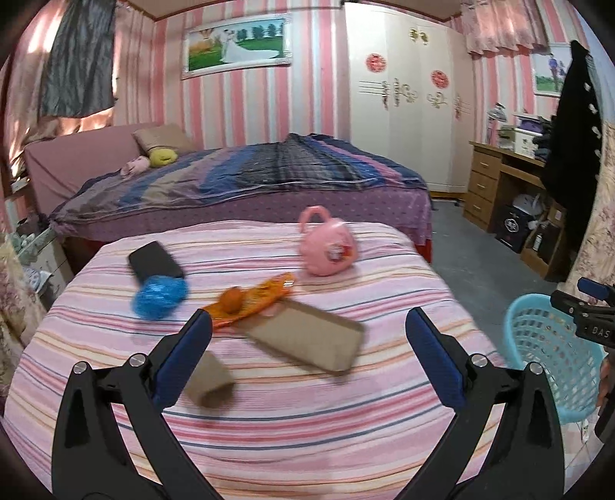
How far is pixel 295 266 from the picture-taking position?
0.374 metres

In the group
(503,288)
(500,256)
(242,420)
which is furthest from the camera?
(500,256)

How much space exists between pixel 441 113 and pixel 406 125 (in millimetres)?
485

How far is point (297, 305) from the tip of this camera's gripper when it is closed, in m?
0.165

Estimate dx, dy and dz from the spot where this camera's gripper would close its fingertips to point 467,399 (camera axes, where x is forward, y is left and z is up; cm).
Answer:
(-8.3, -4.8, -1.1)

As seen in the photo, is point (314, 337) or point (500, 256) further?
point (500, 256)

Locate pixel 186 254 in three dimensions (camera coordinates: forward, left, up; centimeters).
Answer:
(39.5, 22.0, -1.8)

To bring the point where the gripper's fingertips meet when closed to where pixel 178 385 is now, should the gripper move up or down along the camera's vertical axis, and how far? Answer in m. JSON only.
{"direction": "down", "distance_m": 0.017}

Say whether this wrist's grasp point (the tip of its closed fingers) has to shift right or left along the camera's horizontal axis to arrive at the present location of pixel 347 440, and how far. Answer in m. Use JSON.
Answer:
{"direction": "right", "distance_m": 0.033}

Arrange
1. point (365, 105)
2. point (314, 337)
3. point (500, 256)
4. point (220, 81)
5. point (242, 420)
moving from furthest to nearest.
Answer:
point (220, 81), point (365, 105), point (500, 256), point (314, 337), point (242, 420)

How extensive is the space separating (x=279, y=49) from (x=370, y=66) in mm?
1096

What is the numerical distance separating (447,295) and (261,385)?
0.890 ft

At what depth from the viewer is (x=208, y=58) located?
6.430 feet

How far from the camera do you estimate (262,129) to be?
249.2cm

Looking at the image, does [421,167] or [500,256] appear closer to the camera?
[500,256]

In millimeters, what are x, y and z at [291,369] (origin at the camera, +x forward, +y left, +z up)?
(215, 15, -125)

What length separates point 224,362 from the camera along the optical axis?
0.718ft

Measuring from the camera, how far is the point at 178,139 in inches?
86.93

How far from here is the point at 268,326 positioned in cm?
26.5

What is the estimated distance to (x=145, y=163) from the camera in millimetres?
1467

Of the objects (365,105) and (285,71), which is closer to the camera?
(365,105)

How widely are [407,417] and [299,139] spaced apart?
2.503 m

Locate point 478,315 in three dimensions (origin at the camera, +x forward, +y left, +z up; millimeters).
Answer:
(846, -781, -323)

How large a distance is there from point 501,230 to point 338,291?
192.2 centimetres

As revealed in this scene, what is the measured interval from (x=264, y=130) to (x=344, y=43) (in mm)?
1366

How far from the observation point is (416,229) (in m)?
0.946

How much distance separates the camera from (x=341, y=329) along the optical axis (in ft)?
0.848
